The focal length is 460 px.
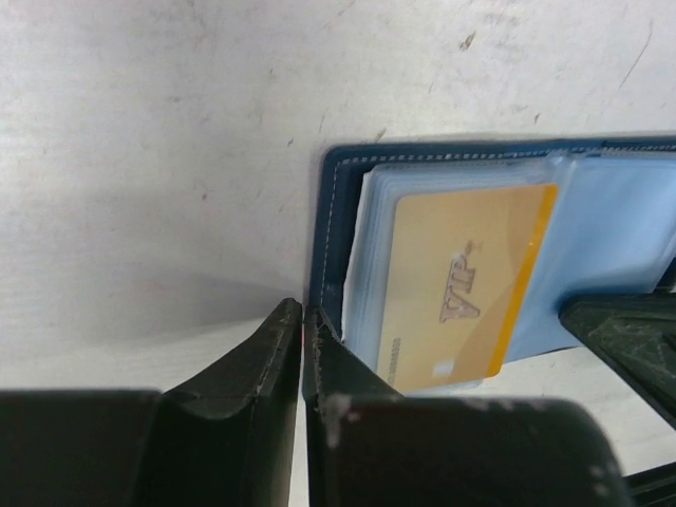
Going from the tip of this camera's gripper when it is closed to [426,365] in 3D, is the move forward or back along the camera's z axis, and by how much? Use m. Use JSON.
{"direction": "forward", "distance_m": 0.027}

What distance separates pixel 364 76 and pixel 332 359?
7.4 cm

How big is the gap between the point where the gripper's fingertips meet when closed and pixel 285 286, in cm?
1.0

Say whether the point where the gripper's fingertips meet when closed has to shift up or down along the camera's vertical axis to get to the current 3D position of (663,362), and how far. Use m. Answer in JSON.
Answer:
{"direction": "down", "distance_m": 0.024}

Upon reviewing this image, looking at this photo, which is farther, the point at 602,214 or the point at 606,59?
the point at 602,214

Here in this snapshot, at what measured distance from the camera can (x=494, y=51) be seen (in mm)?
131

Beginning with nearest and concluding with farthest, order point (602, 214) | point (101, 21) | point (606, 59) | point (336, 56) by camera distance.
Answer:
point (101, 21)
point (336, 56)
point (606, 59)
point (602, 214)

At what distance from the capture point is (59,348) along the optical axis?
131mm

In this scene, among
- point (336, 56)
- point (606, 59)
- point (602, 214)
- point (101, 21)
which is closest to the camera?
point (101, 21)

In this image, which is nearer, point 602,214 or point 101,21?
point 101,21

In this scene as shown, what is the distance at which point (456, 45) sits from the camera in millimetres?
126

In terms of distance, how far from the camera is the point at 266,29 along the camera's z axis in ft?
0.351

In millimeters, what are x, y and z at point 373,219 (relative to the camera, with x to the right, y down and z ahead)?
(10, -10, 136)

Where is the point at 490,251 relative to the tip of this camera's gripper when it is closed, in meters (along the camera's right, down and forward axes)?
(0.063, -0.019, 0.006)

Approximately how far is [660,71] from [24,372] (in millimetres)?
225

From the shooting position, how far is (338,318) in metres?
0.158

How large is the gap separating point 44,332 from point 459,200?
0.128m

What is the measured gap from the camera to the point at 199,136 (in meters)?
0.114

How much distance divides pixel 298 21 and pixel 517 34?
64 millimetres

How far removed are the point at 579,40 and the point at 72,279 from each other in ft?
0.532

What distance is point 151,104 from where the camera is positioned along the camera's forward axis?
0.349ft

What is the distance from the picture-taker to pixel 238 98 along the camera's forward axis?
4.45 inches

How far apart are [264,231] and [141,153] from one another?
0.134 feet

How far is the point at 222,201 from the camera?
4.95 inches

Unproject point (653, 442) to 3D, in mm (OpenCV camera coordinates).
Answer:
(235, 141, 347)

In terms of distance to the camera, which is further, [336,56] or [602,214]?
[602,214]

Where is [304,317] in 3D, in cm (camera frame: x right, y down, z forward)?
(-1.1, 2.0, 14.6)
